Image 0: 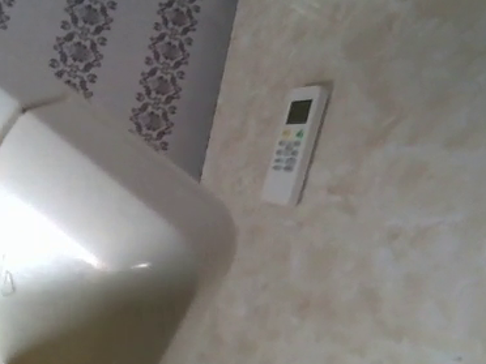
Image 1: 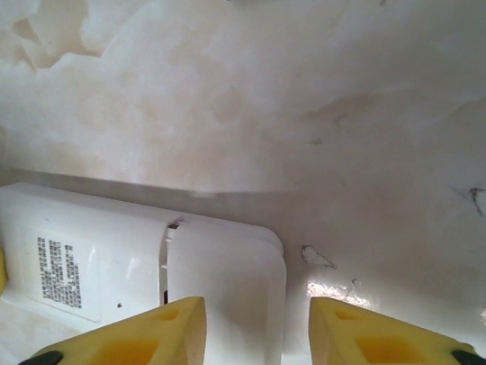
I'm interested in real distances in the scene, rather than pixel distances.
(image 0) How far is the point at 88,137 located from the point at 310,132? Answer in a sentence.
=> As the crow flies, the point at 88,137 to the point at 310,132 is 47.5 centimetres.
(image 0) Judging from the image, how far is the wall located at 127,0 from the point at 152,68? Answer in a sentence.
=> In the real scene, the wall located at 127,0 and the point at 152,68 are separated by 10.8 centimetres, point to point.
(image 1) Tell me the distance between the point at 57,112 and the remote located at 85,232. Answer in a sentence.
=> Measured in 3D, the distance from the point at 57,112 to the remote located at 85,232 is 5.3 centimetres.
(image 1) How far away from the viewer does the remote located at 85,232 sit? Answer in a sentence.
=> The remote located at 85,232 sits 12.5 centimetres from the camera.
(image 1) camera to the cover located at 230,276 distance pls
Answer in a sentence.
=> The cover located at 230,276 is at a depth of 10.3 centimetres.
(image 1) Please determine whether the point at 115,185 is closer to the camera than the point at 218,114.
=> no
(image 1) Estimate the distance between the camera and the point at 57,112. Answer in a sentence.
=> Relative to the camera, the point at 57,112 sits at a depth of 14.5 centimetres.
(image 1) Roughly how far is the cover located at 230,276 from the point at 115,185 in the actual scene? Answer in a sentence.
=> Taking depth into account, the cover located at 230,276 and the point at 115,185 are 6.4 centimetres apart.
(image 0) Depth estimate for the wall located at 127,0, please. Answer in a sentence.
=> Relative to the camera, the wall located at 127,0 sits at a depth of 78.5 centimetres.
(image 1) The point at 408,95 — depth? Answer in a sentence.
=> Measured from the camera, the point at 408,95 is 9.4 centimetres away.
